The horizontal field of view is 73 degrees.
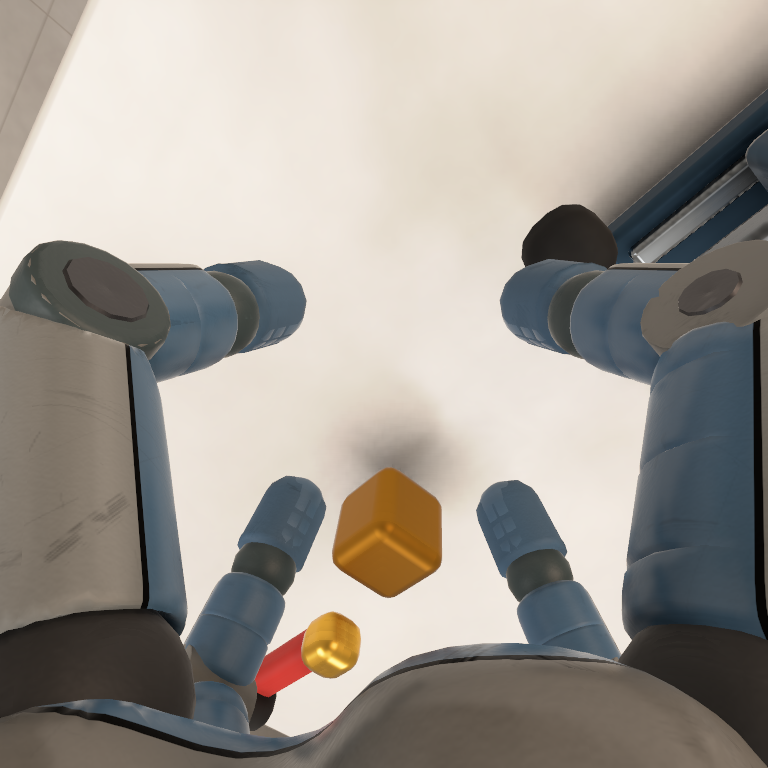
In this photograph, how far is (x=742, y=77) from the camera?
0.220 m

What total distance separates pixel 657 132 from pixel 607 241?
0.119 m

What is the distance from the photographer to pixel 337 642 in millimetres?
266

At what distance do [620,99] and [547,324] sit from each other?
17.1 centimetres

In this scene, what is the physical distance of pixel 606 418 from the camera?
317 millimetres

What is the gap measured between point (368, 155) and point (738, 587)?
0.791ft

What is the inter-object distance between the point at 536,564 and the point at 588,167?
187mm

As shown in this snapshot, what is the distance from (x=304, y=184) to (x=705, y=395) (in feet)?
0.764

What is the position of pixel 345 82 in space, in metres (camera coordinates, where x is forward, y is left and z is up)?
(0.233, 0.017, 0.135)

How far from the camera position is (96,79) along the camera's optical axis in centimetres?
24.0

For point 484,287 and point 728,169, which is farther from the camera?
point 484,287

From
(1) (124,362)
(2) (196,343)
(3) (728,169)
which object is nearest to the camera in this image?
(1) (124,362)

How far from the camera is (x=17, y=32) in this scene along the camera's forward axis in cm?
101.2

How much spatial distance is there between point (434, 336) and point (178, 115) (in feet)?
0.553

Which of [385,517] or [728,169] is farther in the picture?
[385,517]

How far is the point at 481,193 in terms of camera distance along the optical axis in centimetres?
25.3

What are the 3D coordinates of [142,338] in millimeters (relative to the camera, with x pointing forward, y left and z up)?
(77, 36, 7)

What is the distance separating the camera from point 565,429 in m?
0.324

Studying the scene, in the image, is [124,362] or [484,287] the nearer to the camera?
[124,362]

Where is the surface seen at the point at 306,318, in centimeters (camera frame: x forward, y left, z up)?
(29.7, 4.4, 3.7)

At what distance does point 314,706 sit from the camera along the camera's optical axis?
53.5 centimetres

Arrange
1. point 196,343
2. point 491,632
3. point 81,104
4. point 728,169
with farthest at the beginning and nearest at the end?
point 491,632 → point 81,104 → point 728,169 → point 196,343

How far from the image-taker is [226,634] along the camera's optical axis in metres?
0.135
